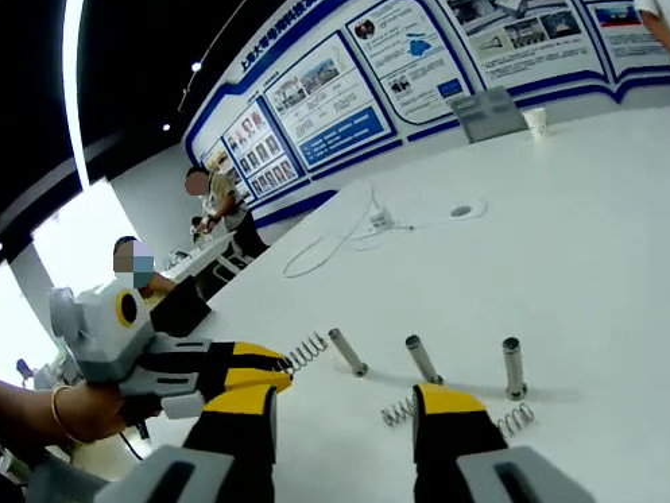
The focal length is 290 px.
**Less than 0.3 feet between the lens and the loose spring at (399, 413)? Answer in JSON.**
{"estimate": false}

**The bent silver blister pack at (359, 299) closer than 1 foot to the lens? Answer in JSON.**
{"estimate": null}

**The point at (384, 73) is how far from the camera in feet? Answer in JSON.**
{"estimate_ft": 6.4}

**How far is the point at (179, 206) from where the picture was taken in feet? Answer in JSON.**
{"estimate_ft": 14.0}

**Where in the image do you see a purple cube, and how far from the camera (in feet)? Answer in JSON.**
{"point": null, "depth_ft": null}

